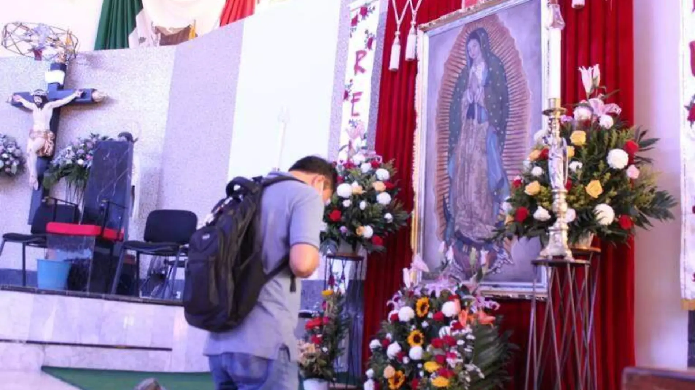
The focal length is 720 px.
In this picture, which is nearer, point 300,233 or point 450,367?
point 300,233

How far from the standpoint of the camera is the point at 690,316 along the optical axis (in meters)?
3.66

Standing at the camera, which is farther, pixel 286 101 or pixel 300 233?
pixel 286 101

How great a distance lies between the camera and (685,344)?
12.0 feet

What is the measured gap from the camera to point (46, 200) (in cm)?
740

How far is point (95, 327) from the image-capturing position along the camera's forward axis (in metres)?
4.98

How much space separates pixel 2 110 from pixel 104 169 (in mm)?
2428

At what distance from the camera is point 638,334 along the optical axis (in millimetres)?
3869

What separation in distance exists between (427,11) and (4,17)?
6.63 meters

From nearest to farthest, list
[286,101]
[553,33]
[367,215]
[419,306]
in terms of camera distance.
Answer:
[553,33] → [419,306] → [367,215] → [286,101]

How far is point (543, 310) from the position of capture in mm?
4254

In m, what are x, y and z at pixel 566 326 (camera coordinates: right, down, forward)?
(1.19, 0.72, 3.94)

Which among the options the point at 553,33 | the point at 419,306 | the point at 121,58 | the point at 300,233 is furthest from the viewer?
the point at 121,58

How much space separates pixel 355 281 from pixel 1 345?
2.45 m

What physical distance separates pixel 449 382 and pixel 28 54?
7.38 meters

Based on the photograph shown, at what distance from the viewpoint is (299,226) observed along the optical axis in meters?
2.16

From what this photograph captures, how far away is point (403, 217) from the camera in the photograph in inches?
201

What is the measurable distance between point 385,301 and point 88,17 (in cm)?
710

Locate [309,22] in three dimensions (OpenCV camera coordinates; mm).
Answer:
(-365, -1652, 6906)

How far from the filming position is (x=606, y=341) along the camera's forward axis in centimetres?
381

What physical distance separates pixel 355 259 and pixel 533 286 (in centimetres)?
170

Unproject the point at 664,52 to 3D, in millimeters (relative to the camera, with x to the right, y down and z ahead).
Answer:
(1777, -798, 4055)

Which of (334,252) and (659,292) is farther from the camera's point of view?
(334,252)
